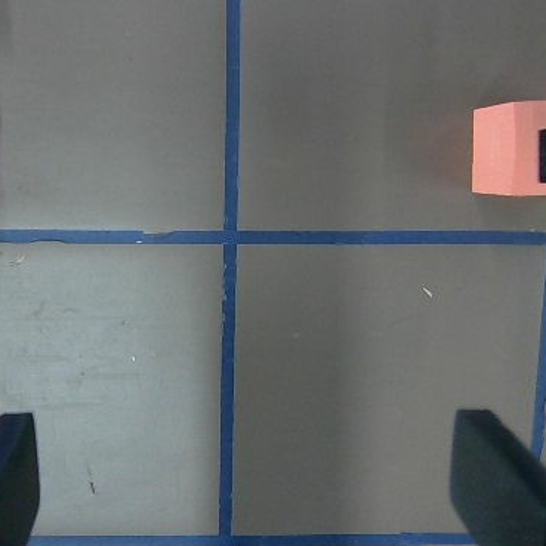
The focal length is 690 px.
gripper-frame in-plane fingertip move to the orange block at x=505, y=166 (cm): 19 to the right and 4 up
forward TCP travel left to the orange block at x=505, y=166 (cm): 32
